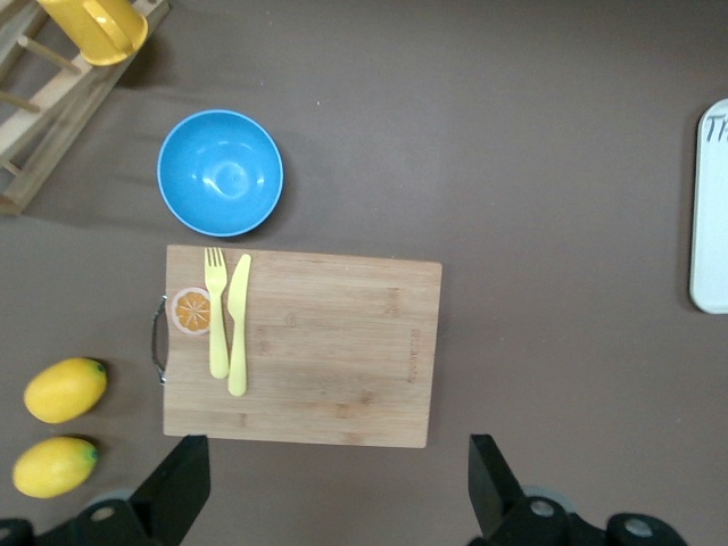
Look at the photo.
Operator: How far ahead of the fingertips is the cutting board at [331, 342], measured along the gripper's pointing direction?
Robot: 37.4 cm.
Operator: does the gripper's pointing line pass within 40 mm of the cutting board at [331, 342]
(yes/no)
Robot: No.
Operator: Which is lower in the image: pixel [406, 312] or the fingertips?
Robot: The fingertips.
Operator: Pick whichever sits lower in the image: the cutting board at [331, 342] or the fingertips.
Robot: The fingertips.
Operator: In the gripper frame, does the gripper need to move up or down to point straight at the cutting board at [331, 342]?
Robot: Down.
